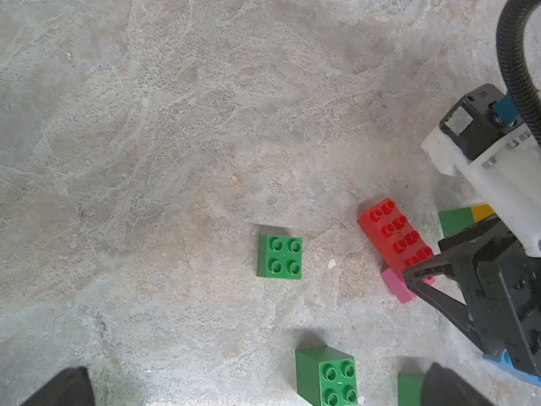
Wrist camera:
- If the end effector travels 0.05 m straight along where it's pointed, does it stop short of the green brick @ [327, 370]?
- Yes
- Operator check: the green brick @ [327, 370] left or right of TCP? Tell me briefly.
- The green brick @ [327, 370]? right.
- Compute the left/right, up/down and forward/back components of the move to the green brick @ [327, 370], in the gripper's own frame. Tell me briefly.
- Go 0.053 m right, 0.150 m down and 0.114 m forward.
